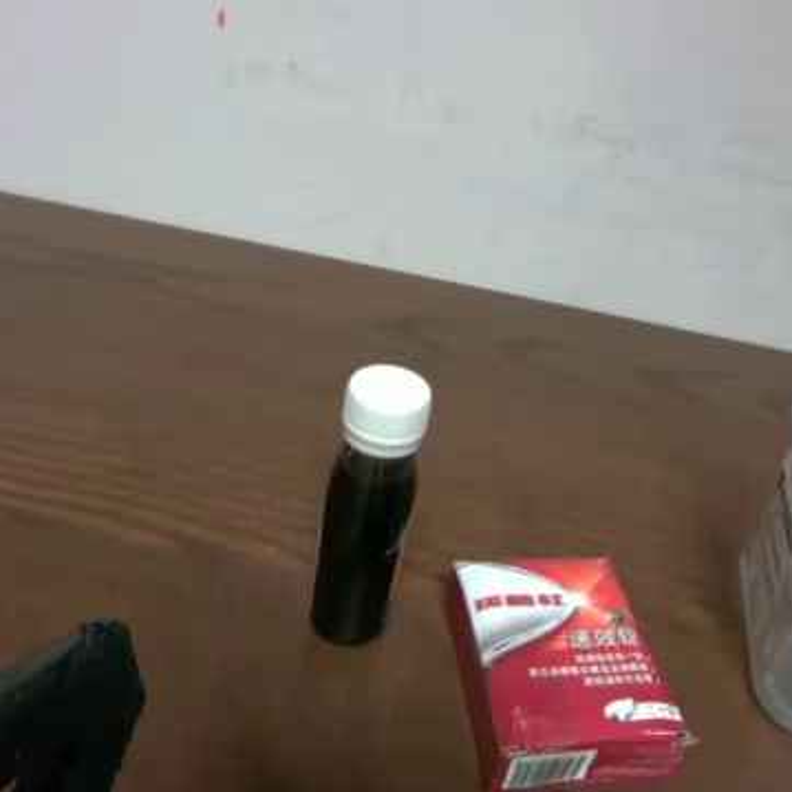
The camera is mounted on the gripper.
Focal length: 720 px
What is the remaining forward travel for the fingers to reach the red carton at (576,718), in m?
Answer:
Something like 0.097 m.
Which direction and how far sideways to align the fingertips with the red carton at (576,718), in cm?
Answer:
Maybe 3.9 cm right.
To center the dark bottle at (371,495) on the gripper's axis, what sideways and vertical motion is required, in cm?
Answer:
The gripper should go 3.2 cm left and 6.9 cm down.
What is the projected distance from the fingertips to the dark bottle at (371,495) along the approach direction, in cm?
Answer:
14.0 cm forward.
